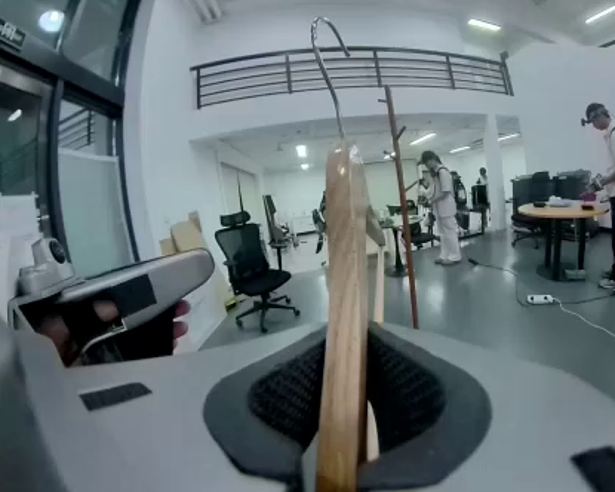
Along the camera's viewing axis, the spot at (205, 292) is 9 feet out.
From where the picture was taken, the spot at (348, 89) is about 11 feet away.
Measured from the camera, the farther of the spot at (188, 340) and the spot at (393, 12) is the spot at (393, 12).
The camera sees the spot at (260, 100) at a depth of 11 feet.
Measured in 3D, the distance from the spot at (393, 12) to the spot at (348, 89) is 8 feet.
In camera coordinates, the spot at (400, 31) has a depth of 10 feet.
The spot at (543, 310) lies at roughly 4 feet from the camera.
